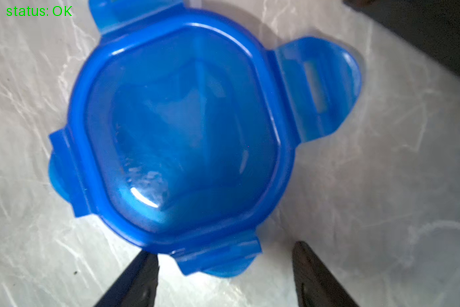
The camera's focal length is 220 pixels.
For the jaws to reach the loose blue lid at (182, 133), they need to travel 0.017 m left, 0.047 m up and 0.013 m forward.
